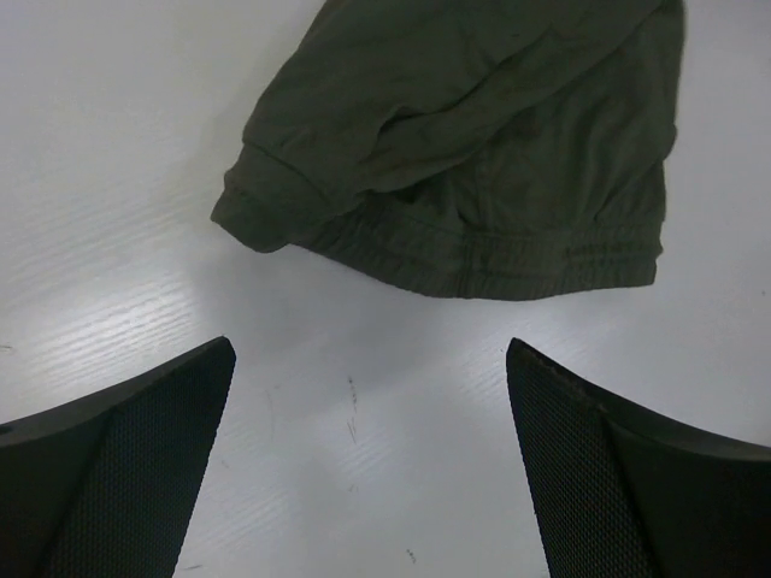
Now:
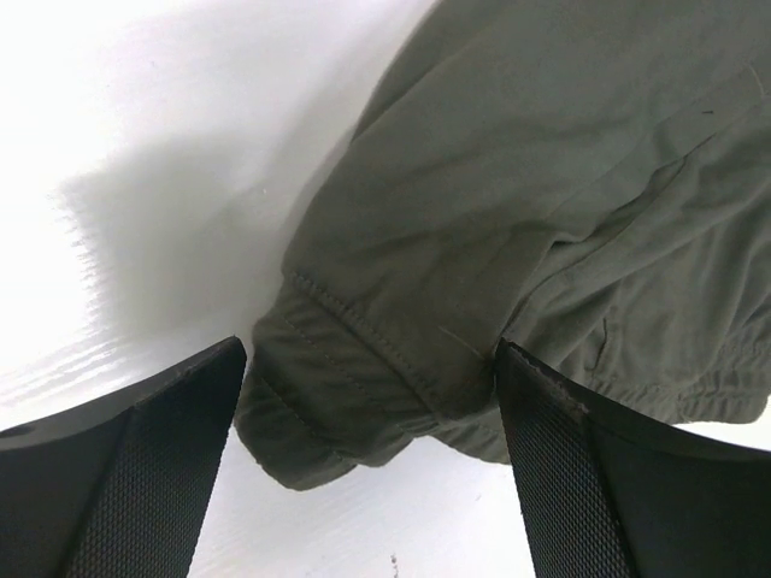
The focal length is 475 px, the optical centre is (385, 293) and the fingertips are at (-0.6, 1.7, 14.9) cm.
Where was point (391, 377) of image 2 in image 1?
[305, 183]
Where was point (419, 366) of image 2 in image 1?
[320, 177]
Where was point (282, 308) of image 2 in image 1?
[243, 160]
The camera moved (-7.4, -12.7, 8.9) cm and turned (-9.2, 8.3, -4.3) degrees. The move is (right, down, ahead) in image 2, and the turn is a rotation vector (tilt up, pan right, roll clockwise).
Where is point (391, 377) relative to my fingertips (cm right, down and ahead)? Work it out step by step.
In image 1: (305, 183)
Lens distortion: small
With the camera's turn undone = (305, 183) rotated by (9.2, -8.3, 4.3) degrees = (238, 84)
Shift in y = 84 - 377 = -293 px
Pixels from centre = 84 - 293 = -209 px
Depth = (focal length * move down - pixels from centre * move ahead) / shift = (475 * (-12.7) - (-209) * 8.9) / (-293) = (-6032.5 - (-1860.1)) / (-293) = -4172.4 / (-293) = 14.2 cm
Right of the camera = (x - centre x) * depth / focal length = (391 - 385) * 14.2 / 475 = 0.2 cm
Down from the camera = (y - centre y) * depth / focal length = (377 - 293) * 14.2 / 475 = 2.5 cm
From the fingertips = (right, down, depth) - fingertips = (0.2, 2.5, 14.2) - (-0.6, 1.7, 14.9) = (0.8, 0.8, -0.7) cm
Between the fingers? yes
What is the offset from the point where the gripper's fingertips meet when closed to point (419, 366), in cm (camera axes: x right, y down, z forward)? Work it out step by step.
In image 1: (320, 177)
Lens distortion: small
With the camera's turn undone = (320, 177) rotated by (9.2, -8.3, 4.3) degrees = (255, 79)
Shift in y = 79 - 366 = -287 px
Pixels from centre = 79 - 293 = -214 px
Depth = (focal length * move down - pixels from centre * move ahead) / shift = (475 * (-12.7) - (-214) * 8.9) / (-287) = (-6032.5 - (-1904.6)) / (-287) = -4127.9 / (-287) = 14.4 cm
Right of the camera = (x - centre x) * depth / focal length = (419 - 385) * 14.4 / 475 = 1.0 cm
Down from the camera = (y - centre y) * depth / focal length = (366 - 293) * 14.4 / 475 = 2.2 cm
From the fingertips = (right, down, depth) - fingertips = (1.0, 2.2, 14.4) - (-0.6, 1.7, 14.9) = (1.6, 0.5, -0.5) cm
Between the fingers? yes
